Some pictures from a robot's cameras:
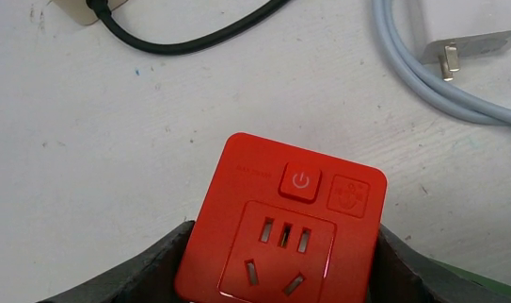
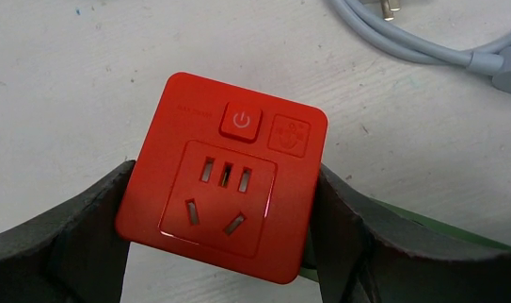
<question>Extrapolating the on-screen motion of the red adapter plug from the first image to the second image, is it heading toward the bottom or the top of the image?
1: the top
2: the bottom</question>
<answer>1</answer>
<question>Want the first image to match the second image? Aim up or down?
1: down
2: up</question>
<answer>1</answer>
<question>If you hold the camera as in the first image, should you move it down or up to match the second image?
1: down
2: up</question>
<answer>1</answer>
